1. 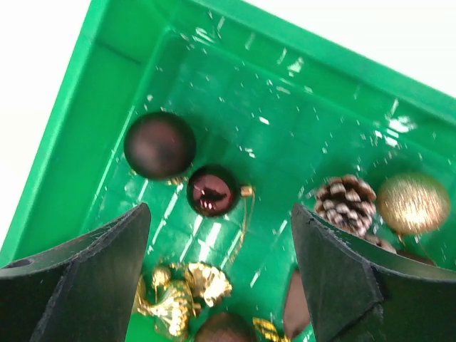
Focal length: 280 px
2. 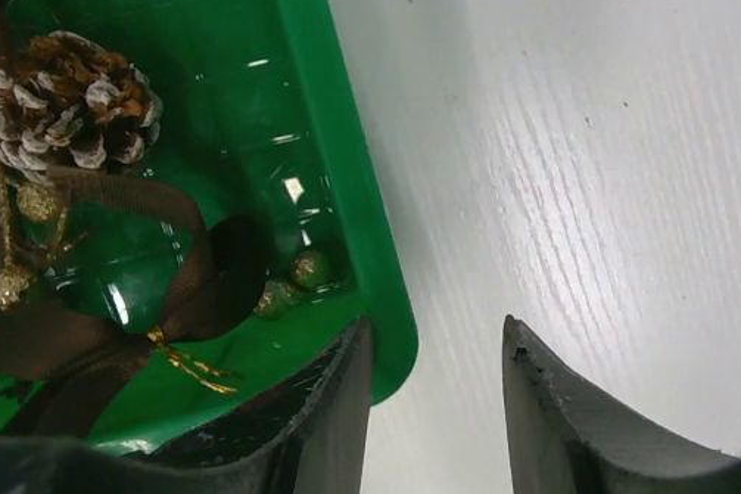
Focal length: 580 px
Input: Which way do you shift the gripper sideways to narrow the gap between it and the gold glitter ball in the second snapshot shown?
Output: left
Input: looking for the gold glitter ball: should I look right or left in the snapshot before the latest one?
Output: right
